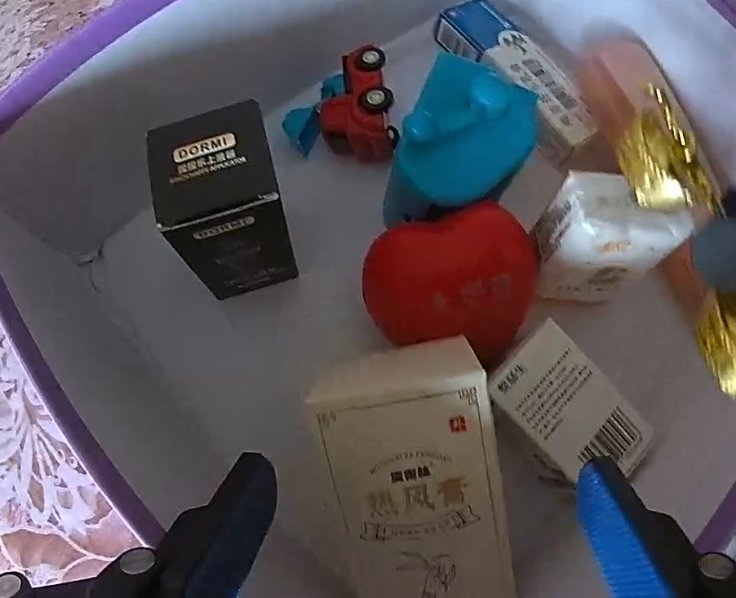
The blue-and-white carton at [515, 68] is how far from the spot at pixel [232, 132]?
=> 16.4 cm.
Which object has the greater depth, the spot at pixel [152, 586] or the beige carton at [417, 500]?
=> The beige carton at [417, 500].
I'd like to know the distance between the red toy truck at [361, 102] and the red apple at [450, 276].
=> 9.1 cm.
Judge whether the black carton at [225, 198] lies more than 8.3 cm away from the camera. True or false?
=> True.
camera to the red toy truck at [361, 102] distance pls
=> 21.1 cm.
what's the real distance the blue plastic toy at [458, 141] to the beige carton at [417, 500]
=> 13.0 cm.
